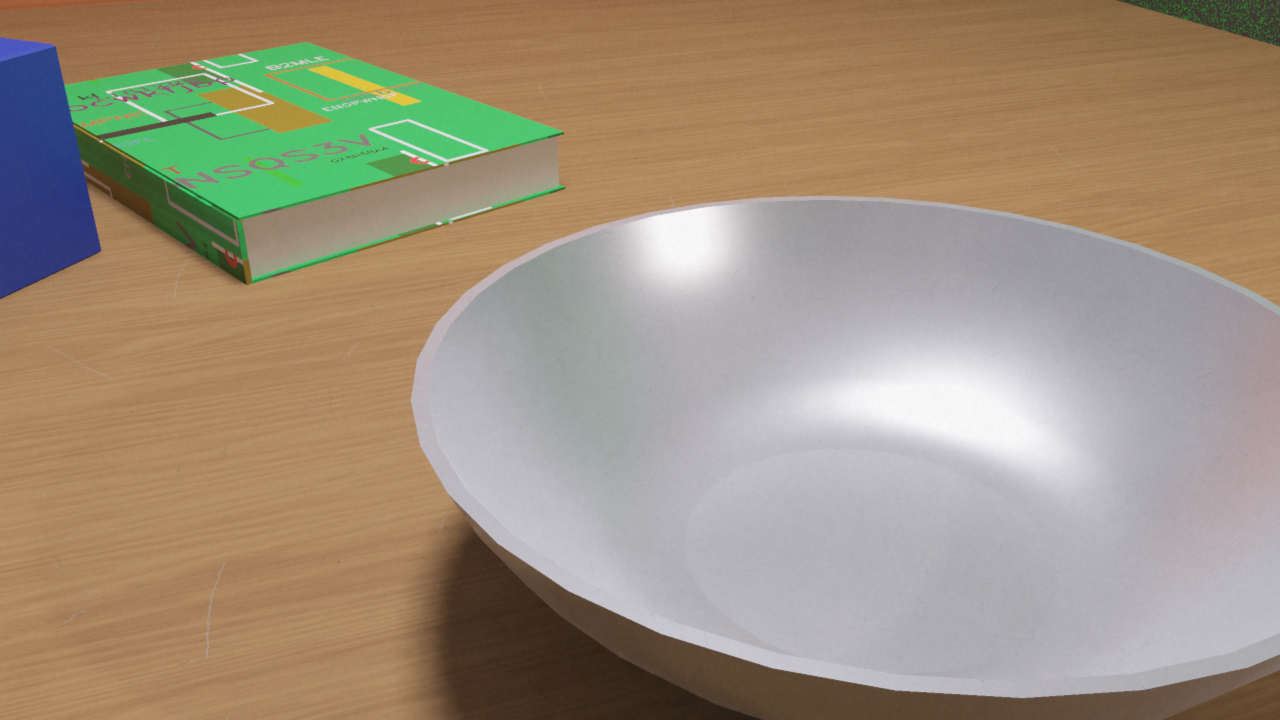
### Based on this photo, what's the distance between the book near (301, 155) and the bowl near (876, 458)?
Approx. 24.3 cm

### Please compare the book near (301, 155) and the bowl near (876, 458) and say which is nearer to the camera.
The bowl

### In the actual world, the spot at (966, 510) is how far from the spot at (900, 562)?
Approx. 2.6 cm

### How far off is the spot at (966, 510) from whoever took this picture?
Approx. 26.6 cm

